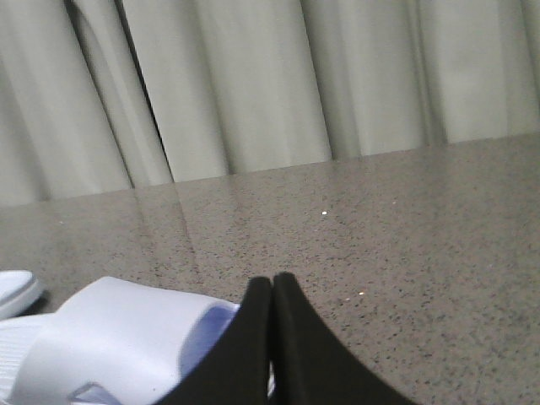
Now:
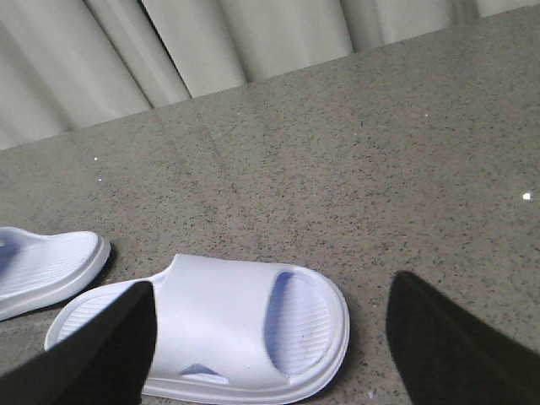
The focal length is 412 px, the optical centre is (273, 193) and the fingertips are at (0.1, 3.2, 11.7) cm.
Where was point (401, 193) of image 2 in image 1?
[362, 259]
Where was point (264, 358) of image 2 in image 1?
[175, 379]
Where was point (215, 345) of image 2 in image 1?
[119, 361]
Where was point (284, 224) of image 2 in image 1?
[237, 280]
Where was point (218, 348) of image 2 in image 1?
[122, 364]
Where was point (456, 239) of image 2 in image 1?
[416, 298]
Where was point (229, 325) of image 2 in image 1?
[142, 342]
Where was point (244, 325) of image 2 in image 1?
[158, 346]
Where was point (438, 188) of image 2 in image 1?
[400, 256]
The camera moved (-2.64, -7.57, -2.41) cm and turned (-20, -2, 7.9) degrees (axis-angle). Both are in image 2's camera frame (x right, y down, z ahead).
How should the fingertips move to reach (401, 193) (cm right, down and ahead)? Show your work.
In image 1: (362, 259)
Lens distortion: small
With the camera's turn undone = (362, 259) rotated by (20, 2, -7.9) degrees = (377, 100)
Disparity in y = 100 - 193 = -93 px
Pixels from centre = 100 - 193 = -93 px
Depth = (focal length * move down - pixels from centre * move ahead) / disparity = (412 * (-7.57) - (-93) * (-2.41)) / (-93) = (-3118.84 - 224.13) / (-93) = -3342.97 / (-93) = 35.9 cm
Right of the camera = (x - centre x) * depth / focal length = (401 - 273) * 35.9 / 412 = 11.2 cm
Down from the camera = (y - centre y) * depth / focal length = (193 - 193) * 35.9 / 412 = 0.0 cm
Offset = (right, down, depth) - fingertips = (11.2, 0.0, 35.9) - (0.1, 3.2, 11.7) = (11.1, -3.2, 24.2) cm
If I closed now, would that point be between the fingertips? no
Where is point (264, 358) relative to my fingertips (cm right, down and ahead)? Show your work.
In image 1: (175, 379)
Lens distortion: small
With the camera's turn undone = (175, 379) rotated by (20, 2, -7.9) degrees = (213, 233)
Disparity in y = 233 - 358 = -125 px
Pixels from centre = 233 - 193 = 40 px
Depth = (focal length * move down - pixels from centre * move ahead) / disparity = (412 * (-7.57) - 40 * (-2.41)) / (-125) = (-3118.84 - (-96.4)) / (-125) = -3022.44 / (-125) = 24.2 cm
Right of the camera = (x - centre x) * depth / focal length = (264 - 273) * 24.2 / 412 = -0.5 cm
Down from the camera = (y - centre y) * depth / focal length = (358 - 193) * 24.2 / 412 = 9.7 cm
Offset = (right, down, depth) - fingertips = (-0.5, 9.7, 24.2) - (0.1, 3.2, 11.7) = (-0.6, 6.5, 12.5) cm
If I closed now, would that point be between the fingertips? no
